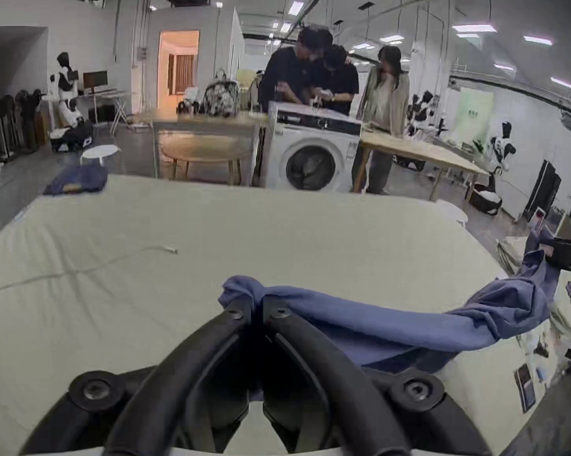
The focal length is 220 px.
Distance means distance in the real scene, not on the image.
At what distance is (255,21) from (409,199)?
8.188 meters

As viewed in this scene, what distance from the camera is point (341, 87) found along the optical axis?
169.8 centimetres

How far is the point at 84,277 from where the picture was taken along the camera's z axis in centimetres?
37.7

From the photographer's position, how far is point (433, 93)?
4.787 meters

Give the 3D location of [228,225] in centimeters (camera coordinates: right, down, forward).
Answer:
(-17.5, -0.6, 68.3)

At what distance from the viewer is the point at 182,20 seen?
3.599 metres

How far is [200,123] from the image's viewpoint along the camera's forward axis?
1.244 metres

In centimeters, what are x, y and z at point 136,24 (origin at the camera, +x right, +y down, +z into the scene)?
(-343.4, -486.0, 296.8)

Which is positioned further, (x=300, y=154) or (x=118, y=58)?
(x=118, y=58)

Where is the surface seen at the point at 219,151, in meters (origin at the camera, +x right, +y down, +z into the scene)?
(-0.501, -0.587, 1.608)

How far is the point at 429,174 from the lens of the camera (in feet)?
12.432

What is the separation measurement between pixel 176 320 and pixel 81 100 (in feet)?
18.541

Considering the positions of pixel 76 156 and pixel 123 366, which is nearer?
pixel 123 366

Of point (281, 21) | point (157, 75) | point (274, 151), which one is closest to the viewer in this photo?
point (274, 151)

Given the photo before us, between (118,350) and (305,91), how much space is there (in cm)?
204.7

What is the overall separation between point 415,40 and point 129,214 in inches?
311.15

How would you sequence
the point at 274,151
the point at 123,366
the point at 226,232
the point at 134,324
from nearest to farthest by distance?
the point at 123,366 < the point at 134,324 < the point at 226,232 < the point at 274,151

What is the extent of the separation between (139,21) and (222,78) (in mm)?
5317

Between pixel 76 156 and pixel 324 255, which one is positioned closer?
pixel 324 255

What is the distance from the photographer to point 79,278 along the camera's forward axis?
368 mm

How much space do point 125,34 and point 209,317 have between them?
644.4cm

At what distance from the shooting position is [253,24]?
5435mm

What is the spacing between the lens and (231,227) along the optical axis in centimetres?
67.8
